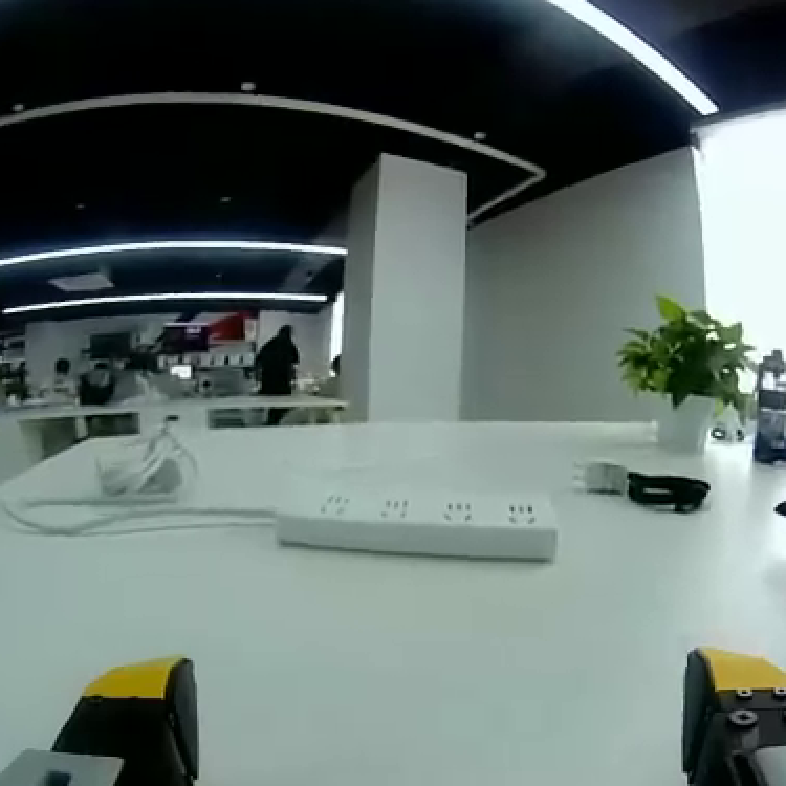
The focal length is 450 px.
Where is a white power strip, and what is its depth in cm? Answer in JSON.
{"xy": [447, 525], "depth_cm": 29.7}
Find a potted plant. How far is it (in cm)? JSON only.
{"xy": [690, 359], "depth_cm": 88.5}
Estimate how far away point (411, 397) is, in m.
2.910
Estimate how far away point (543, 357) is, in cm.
323.6
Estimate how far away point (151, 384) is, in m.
2.089
